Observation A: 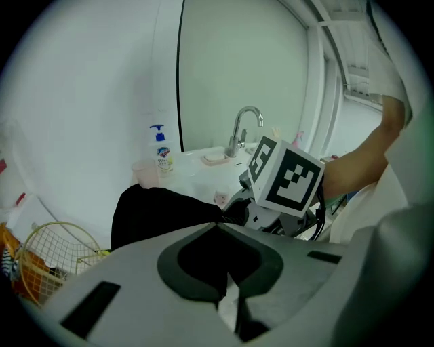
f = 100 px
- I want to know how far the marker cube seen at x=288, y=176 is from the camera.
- 0.083m
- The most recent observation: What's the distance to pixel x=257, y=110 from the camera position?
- 0.357m
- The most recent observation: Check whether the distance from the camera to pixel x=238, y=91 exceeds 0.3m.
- Yes
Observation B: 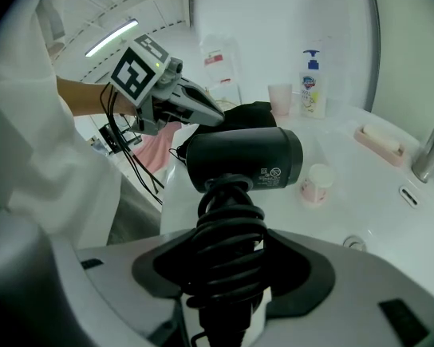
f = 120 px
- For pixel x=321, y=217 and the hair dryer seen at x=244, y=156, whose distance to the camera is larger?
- Pixel x=321, y=217
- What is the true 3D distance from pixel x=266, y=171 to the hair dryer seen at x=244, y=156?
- 0.027m
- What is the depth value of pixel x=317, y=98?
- 0.237m
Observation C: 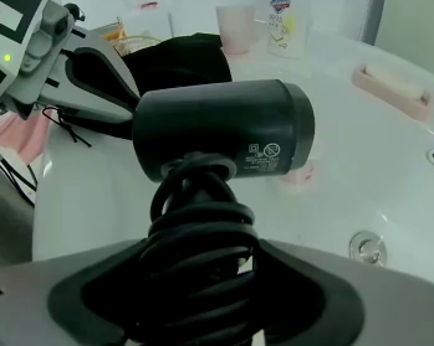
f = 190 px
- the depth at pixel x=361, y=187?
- 0.267m
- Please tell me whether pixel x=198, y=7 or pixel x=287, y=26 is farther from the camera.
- Pixel x=198, y=7
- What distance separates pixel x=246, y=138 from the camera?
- 0.116m
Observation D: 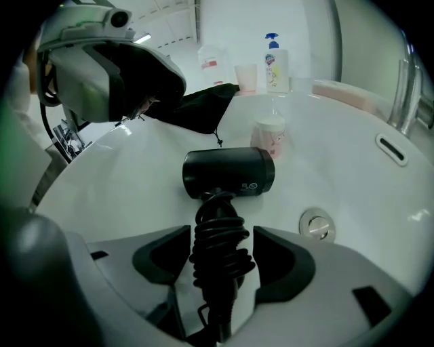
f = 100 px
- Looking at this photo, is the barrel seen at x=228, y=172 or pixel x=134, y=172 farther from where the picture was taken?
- Pixel x=134, y=172
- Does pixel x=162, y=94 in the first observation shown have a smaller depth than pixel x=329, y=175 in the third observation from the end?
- No
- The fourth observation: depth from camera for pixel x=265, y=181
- 0.129m
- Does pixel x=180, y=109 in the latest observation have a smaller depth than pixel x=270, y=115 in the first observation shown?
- Yes
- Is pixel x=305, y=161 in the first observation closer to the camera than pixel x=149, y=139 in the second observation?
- Yes
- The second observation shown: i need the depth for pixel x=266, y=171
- 0.113m
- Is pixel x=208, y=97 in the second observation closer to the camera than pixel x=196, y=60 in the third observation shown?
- Yes
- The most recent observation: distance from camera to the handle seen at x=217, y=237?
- 0.082m
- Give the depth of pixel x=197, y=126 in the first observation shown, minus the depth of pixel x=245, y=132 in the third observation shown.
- 0.459m
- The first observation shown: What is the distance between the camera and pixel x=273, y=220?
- 0.096m
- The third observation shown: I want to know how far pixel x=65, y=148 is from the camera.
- 0.167m
